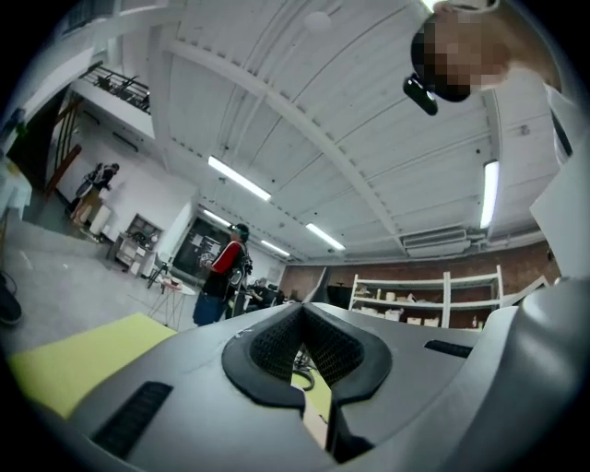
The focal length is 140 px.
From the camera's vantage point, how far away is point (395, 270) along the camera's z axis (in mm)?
3267

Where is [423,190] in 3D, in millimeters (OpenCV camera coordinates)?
(1883, -706, 1670)

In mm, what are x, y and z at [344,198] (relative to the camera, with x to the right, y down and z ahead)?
(812, -696, 2456)

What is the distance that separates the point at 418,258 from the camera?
287.0 cm

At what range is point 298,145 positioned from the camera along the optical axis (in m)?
1.782

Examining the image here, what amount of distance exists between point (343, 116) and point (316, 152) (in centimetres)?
62.4

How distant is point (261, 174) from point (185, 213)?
9.783 feet

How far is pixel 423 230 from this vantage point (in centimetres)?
226.8

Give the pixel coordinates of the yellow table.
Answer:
(83, 360)

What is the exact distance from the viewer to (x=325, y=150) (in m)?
1.557

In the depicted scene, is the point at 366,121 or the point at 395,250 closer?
the point at 366,121

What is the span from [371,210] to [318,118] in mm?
1838

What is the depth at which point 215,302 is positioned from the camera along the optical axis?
4.083ft

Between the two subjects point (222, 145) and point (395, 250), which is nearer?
point (222, 145)

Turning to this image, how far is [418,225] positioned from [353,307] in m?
2.367

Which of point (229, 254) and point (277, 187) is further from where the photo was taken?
point (277, 187)

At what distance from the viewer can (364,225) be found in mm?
2947

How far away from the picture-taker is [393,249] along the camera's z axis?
338.4 centimetres
